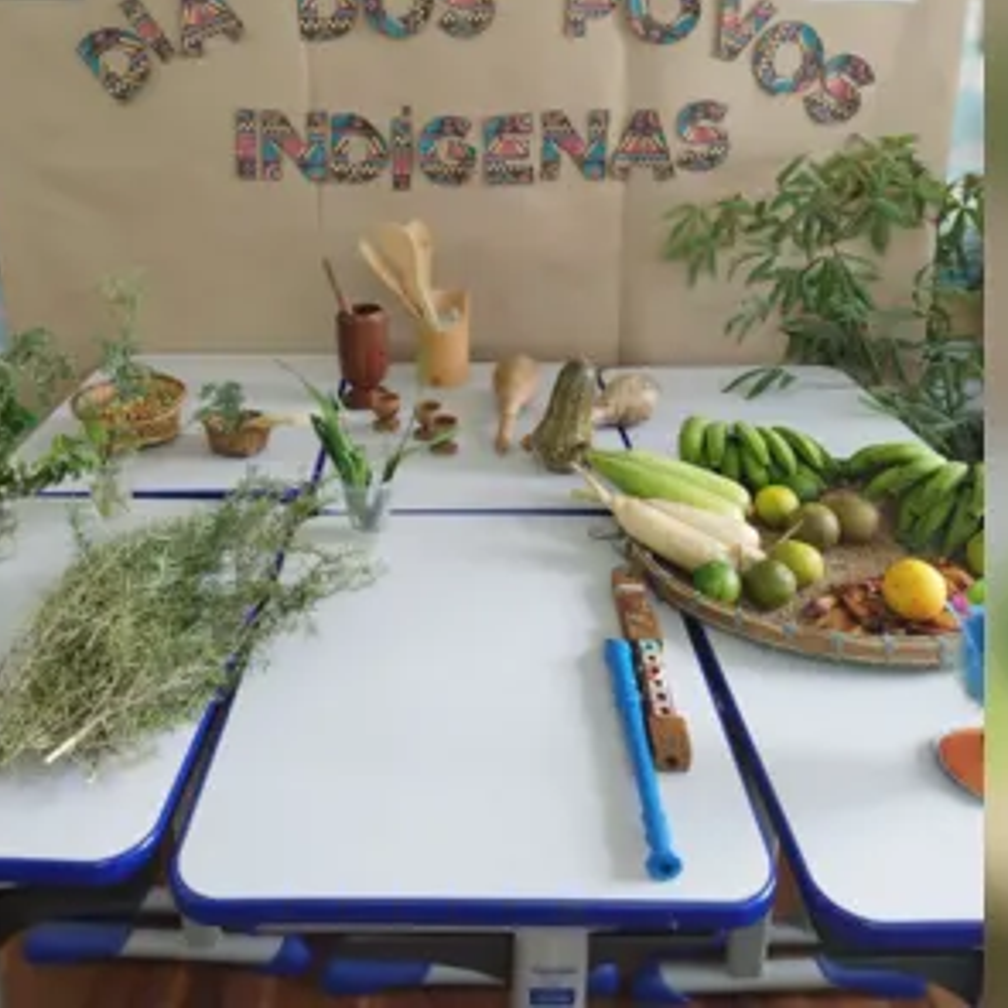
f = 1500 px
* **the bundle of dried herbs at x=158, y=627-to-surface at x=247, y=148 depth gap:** 4.7 feet.
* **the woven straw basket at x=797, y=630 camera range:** 5.6 feet.
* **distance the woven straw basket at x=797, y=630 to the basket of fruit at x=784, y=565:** 0.4 feet.
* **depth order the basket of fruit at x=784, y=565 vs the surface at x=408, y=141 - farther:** The surface at x=408, y=141.
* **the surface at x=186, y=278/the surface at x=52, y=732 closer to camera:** The surface at x=52, y=732.
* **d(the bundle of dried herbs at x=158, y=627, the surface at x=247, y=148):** 5.2 feet.
